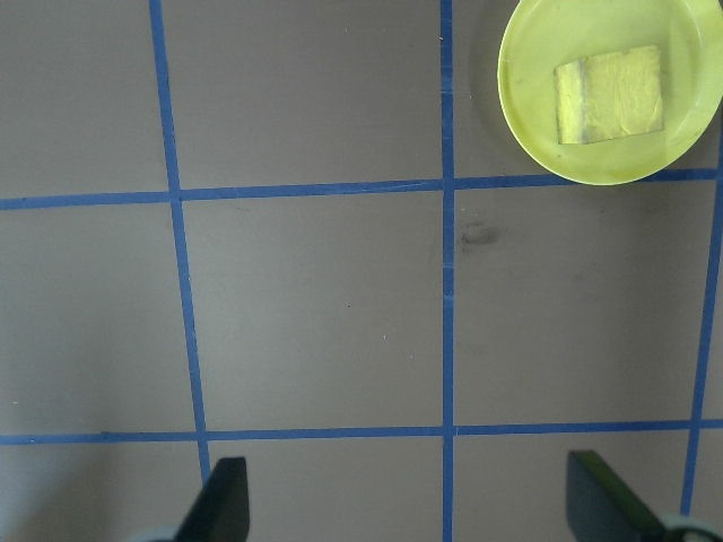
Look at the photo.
Query: At what distance from the camera does the yellow block near (609,95) appear? Use mm. Tell me briefly.
Result: About 381 millimetres from the camera.
Query: From this vantage point, how far off is point (31,379)? Use mm. Tell me briefly.
Result: 515 millimetres.
Query: What distance is point (111,89) from the camera at? Use mm. Tell me briefly.
Result: Approximately 450 millimetres.
Query: What's the depth of point (329,243) in this frame? Use mm. Tell me briefly.
Result: About 475 millimetres.
